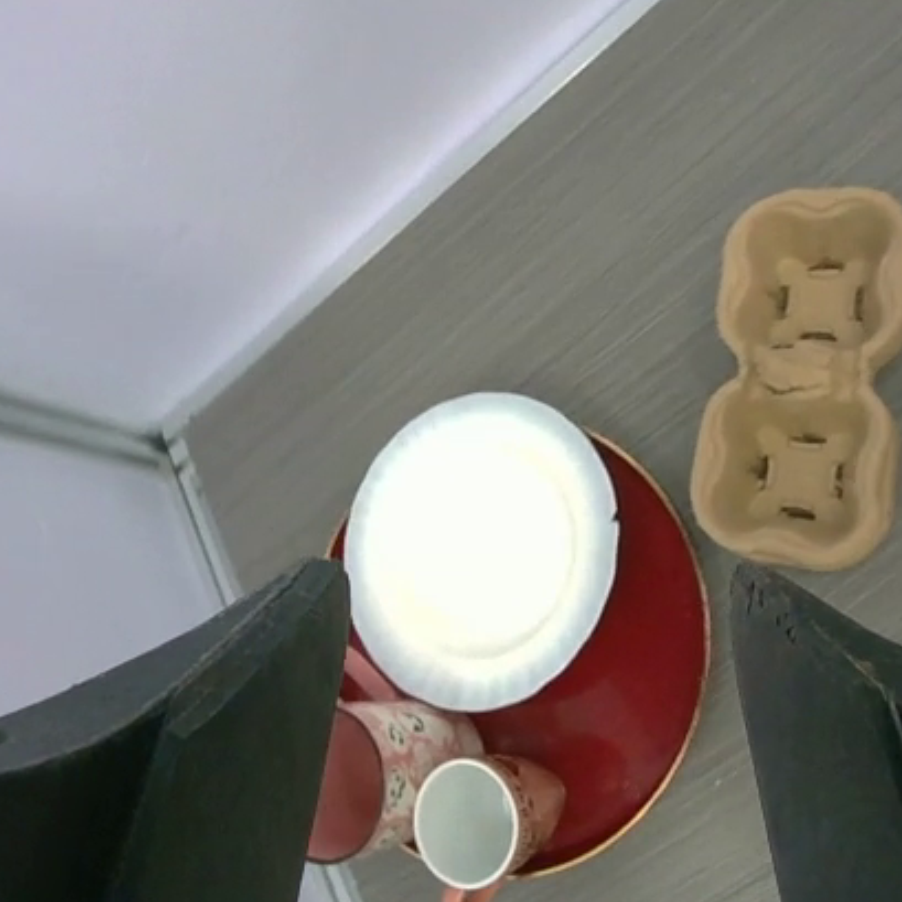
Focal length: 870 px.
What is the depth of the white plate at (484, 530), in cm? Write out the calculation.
True span ~ 20.7 cm
Edges: (480, 393), (480, 709)
Span in the image = 709 - 393 = 316 px
Distance = focal length * true span / span in the image = 870 * 20.7 / 316 = 57.0 cm
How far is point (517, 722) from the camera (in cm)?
57.2
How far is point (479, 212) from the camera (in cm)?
67.8
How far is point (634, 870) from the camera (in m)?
0.526
